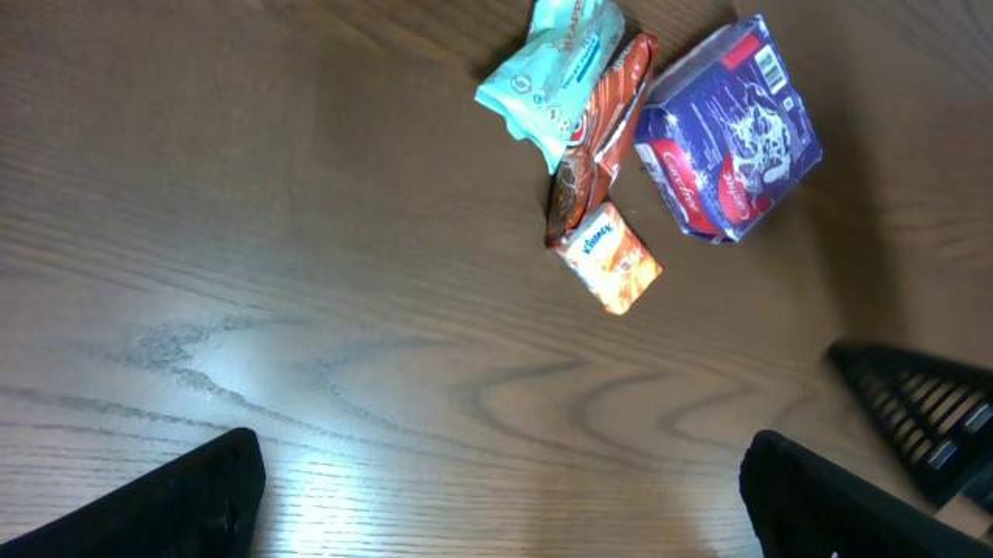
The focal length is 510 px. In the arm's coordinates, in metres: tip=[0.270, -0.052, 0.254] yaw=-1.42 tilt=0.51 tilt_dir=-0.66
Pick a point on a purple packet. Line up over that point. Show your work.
Purple packet: at (725, 140)
Going straight down, the gripper lands at: (348, 288)
Error right in the picture ≈ 0.258 m
Error up in the picture ≈ 0.107 m
Picture right, in the arm's axes = (cos(yaw), sin(yaw)) = (cos(-1.42), sin(-1.42)) = (0.150, -0.989)
Picture up, in the arm's axes = (-sin(yaw), cos(yaw)) = (0.989, 0.150)
Move = error right × picture right + error up × picture up = 0.258 × (0.150, -0.989) + 0.107 × (0.989, 0.150) = (0.145, -0.239) m
New position = tip + move = (0.270, -0.052) + (0.145, -0.239) = (0.415, -0.291) m
Distance to move = √(0.145² + (-0.239)²) = 0.280 m
Lined up to begin with (within 0.02 m)? 0.280 ≥ 0.02, so no
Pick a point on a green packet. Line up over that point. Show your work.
Green packet: at (539, 86)
Going straight down, the gripper lands at: (348, 288)
Error right in the picture ≈ 0.120 m
Error up in the picture ≈ 0.136 m
Picture right, in the arm's axes = (cos(yaw), sin(yaw)) = (cos(-1.42), sin(-1.42)) = (0.150, -0.989)
Picture up, in the arm's axes = (-sin(yaw), cos(yaw)) = (0.989, 0.150)
Move = error right × picture right + error up × picture up = 0.120 × (0.150, -0.989) + 0.136 × (0.989, 0.150) = (0.153, -0.098) m
New position = tip + move = (0.270, -0.052) + (0.153, -0.098) = (0.423, -0.150) m
Distance to move = √(0.153² + (-0.098)²) = 0.182 m
Lined up to begin with (within 0.02 m)? 0.182 ≥ 0.02, so no
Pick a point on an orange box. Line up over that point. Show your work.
Orange box: at (601, 250)
Going straight down, the gripper lands at: (348, 288)
Error right in the picture ≈ 0.176 m
Error up in the picture ≈ 0.026 m
Picture right, in the arm's axes = (cos(yaw), sin(yaw)) = (cos(-1.42), sin(-1.42)) = (0.150, -0.989)
Picture up, in the arm's axes = (-sin(yaw), cos(yaw)) = (0.989, 0.150)
Move = error right × picture right + error up × picture up = 0.176 × (0.150, -0.989) + 0.026 × (0.989, 0.150) = (0.052, -0.170) m
New position = tip + move = (0.270, -0.052) + (0.052, -0.170) = (0.322, -0.222) m
Distance to move = √(0.052² + (-0.170)²) = 0.178 m
Lined up to begin with (within 0.02 m)? 0.178 ≥ 0.02, so no
